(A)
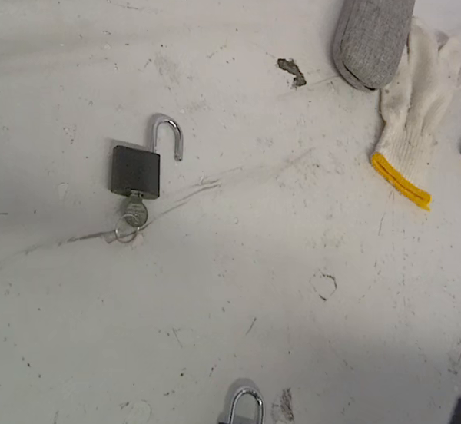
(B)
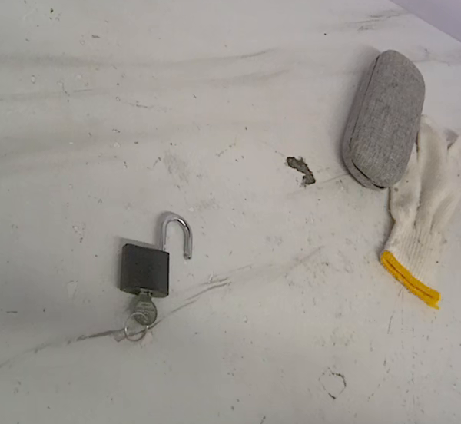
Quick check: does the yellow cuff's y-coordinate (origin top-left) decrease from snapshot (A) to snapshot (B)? No
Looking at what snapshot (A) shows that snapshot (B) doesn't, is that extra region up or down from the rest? Down
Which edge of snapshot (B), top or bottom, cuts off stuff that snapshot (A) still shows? Bottom
